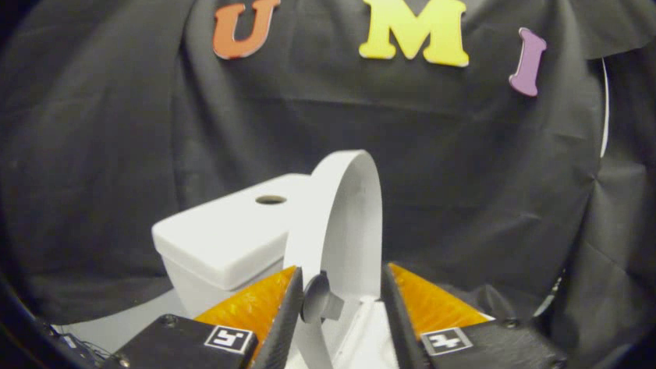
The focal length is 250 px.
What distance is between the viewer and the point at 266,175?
103.6 cm

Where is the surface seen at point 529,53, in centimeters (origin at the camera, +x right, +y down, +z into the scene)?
(76.0, -56.8, 58.5)

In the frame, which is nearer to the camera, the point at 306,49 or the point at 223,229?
the point at 223,229

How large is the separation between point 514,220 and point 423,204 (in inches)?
16.44

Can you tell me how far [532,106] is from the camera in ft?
2.213

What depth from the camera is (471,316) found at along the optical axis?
80 millimetres

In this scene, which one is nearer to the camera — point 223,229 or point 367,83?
point 223,229

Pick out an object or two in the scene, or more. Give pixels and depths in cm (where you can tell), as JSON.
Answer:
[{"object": "pale floor strip", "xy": [116, 331]}, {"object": "grey bumper", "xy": [317, 299]}, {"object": "tank", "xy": [225, 237], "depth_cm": 25.8}]

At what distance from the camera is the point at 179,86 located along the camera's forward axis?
2.971ft

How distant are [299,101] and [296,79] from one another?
0.333 ft

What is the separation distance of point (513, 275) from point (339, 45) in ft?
4.417

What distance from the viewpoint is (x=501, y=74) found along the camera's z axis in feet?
2.201

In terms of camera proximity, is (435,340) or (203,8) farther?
(203,8)

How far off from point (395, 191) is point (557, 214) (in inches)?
29.01

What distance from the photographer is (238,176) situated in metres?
1.049

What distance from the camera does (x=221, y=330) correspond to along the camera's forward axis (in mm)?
73

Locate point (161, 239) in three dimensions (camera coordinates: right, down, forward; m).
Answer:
(-0.200, 0.078, 0.243)

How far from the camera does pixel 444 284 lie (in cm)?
101.0
